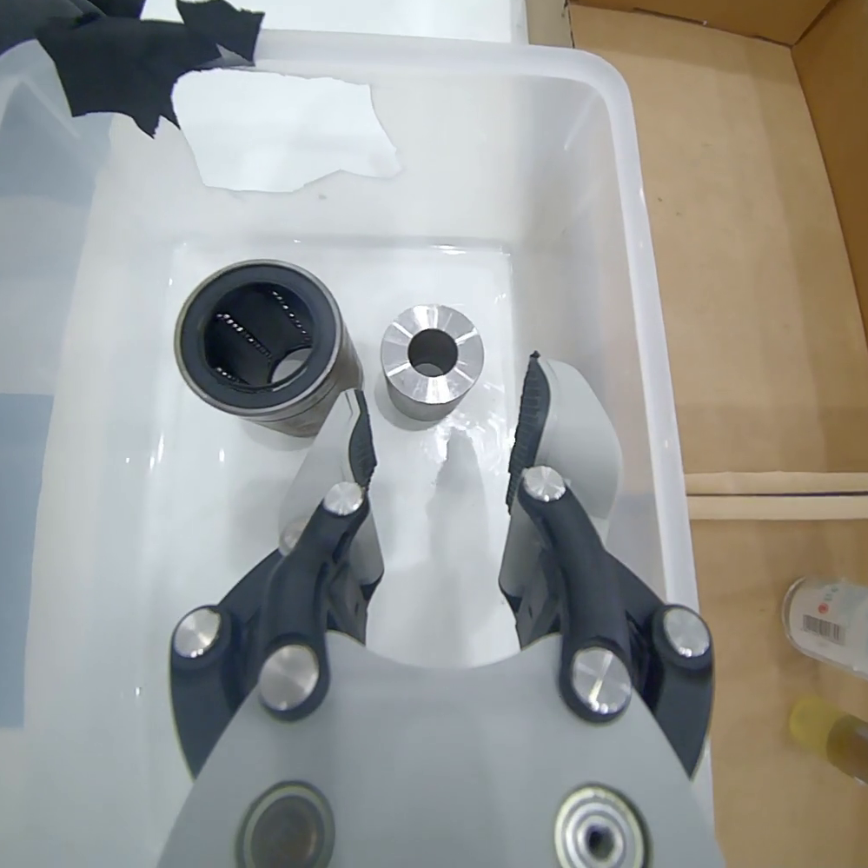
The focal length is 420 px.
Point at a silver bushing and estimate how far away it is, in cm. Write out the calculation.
Position in the image: (432, 361)
Edge pixels: (391, 322), (465, 396)
Apparent span = sqrt((465 - 391)^2 + (396 - 322)^2) = 105 px
Actual span ≈ 3.9 cm
Distance from the camera = focal length * actual span / apparent span = 420 * 3.9 / 105 = 15.6 cm
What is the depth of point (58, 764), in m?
0.151
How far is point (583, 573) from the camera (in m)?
0.071
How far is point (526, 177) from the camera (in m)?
0.176
